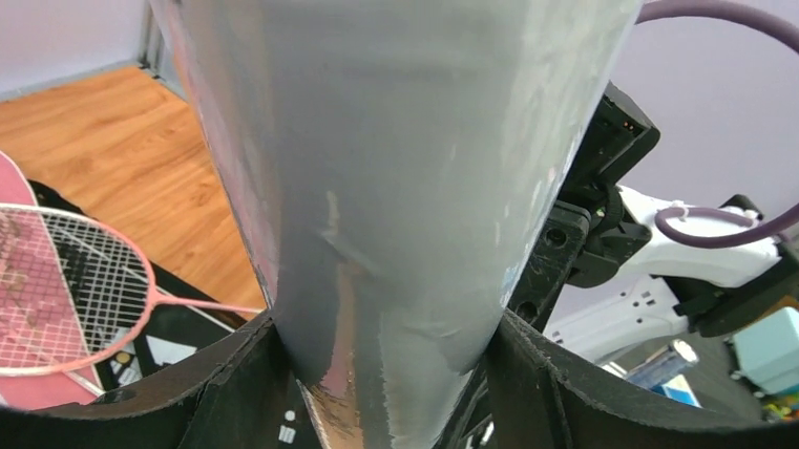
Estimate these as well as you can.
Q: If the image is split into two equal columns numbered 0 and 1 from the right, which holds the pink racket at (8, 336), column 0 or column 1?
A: Column 1.
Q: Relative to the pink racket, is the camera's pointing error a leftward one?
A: No.
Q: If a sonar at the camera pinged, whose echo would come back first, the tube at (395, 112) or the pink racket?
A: The tube.
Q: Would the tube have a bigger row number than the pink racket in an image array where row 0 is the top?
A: No.
